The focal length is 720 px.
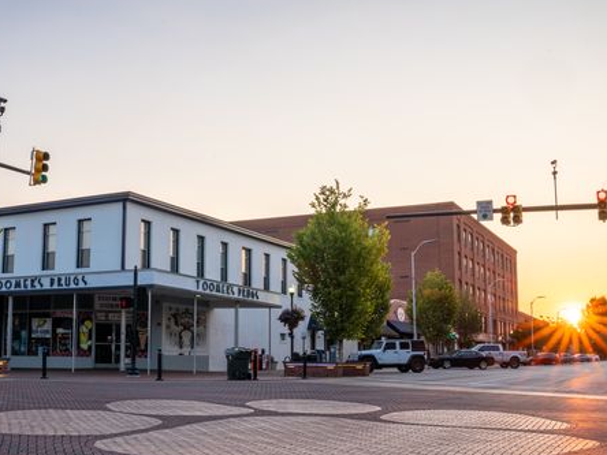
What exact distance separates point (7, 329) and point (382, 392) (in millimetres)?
22466

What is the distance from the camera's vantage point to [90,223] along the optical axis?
111 feet

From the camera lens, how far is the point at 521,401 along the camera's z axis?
19.6m

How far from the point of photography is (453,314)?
66.7 m

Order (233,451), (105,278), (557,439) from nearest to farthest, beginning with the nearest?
(233,451) < (557,439) < (105,278)

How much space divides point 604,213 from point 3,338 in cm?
2850

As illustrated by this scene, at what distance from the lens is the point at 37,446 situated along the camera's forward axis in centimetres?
910

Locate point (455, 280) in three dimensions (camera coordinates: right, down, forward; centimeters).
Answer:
(1681, 603, 8183)

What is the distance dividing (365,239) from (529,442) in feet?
91.6

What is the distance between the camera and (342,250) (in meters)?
38.3

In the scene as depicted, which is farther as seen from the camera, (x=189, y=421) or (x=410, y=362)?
(x=410, y=362)

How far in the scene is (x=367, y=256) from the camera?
38801 mm

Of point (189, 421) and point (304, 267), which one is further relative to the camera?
point (304, 267)

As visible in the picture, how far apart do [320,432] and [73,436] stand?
3.96 meters

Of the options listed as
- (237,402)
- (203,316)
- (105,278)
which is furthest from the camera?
(203,316)

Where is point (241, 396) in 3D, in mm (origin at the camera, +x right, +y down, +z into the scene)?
(-1592, 4347, 18093)

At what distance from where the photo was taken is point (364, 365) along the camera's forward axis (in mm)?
37063

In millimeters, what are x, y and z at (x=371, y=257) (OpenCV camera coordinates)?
(3586, 1652, 39107)

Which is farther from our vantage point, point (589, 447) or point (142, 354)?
point (142, 354)

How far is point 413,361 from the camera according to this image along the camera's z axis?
43304mm

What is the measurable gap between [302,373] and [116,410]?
66.3 feet

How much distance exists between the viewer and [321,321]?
127ft

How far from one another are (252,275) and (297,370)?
10.0m
